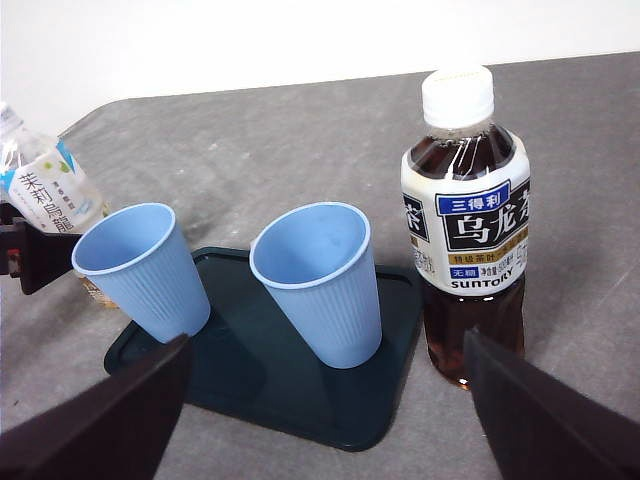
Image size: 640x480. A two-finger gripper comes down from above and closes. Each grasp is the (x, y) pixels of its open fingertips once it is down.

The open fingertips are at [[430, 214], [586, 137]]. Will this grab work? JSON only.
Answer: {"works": false, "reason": "misses"}

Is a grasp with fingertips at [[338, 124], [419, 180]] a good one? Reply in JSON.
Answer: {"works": false, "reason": "misses"}

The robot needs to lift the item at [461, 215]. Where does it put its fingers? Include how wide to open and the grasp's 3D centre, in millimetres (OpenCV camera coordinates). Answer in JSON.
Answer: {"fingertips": [[399, 153], [530, 140]], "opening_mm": 59, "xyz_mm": [63, -43, 212]}

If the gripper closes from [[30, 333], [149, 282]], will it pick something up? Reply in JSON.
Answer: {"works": false, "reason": "finger_hits_object"}

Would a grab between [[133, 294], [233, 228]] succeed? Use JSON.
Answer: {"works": false, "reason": "finger_hits_object"}

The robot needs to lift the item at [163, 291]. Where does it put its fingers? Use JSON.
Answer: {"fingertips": [[88, 294], [191, 230]]}

